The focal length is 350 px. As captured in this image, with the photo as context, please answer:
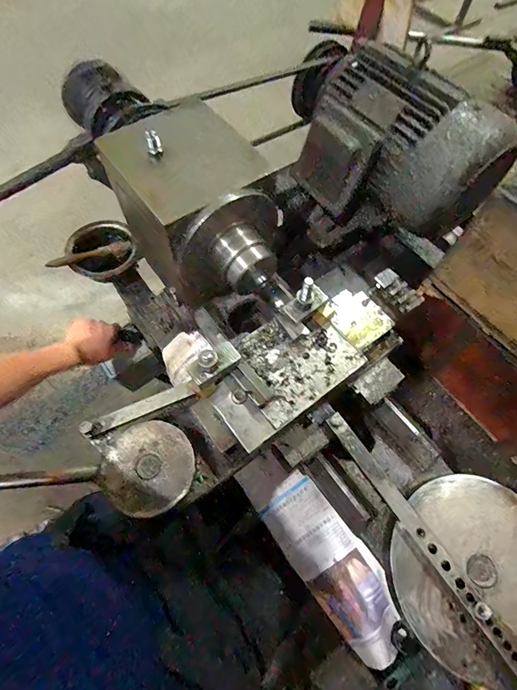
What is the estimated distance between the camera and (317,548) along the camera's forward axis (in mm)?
481

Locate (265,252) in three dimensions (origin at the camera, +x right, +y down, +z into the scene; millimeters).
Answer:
(9, -113, 435)

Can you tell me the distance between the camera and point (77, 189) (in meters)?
1.449

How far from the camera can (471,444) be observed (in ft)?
1.877

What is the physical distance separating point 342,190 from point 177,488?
0.497 meters

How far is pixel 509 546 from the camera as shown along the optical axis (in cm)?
38.2

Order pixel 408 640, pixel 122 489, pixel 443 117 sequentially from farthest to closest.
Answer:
pixel 443 117, pixel 408 640, pixel 122 489

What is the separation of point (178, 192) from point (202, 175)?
0.045 m

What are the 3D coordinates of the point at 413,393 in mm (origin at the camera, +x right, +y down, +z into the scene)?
(259, 80, 593)

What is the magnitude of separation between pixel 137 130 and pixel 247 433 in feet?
1.308

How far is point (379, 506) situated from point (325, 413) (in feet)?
0.419

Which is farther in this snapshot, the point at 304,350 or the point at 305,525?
the point at 305,525

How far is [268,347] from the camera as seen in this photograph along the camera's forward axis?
42.4 cm

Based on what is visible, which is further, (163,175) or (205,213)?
(163,175)

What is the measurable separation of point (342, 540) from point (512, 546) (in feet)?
0.628

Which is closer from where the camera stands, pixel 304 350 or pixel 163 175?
pixel 304 350

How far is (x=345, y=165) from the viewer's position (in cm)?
55.1

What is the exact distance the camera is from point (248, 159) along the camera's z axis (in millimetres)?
545

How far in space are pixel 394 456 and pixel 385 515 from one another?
0.075 meters

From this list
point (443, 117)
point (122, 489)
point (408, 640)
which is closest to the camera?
point (122, 489)

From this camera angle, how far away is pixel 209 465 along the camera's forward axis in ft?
1.370

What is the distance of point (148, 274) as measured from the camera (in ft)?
2.319

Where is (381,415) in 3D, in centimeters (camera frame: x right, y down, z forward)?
(16.6, 9.4, 47.7)
